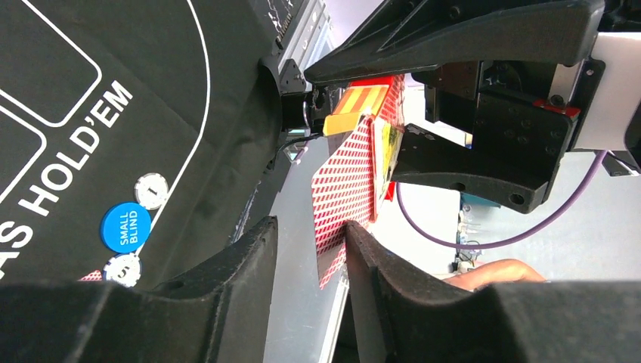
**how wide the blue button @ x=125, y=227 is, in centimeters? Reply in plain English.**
The span of the blue button @ x=125, y=227 from edge to edge is 4.7cm.

